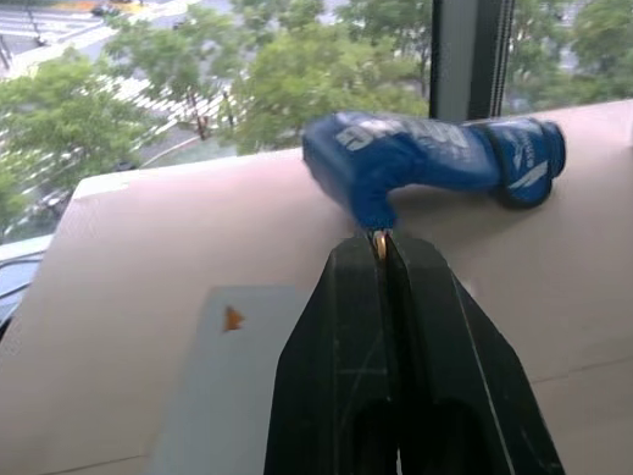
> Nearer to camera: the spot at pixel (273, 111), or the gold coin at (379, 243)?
The gold coin at (379, 243), it seems.
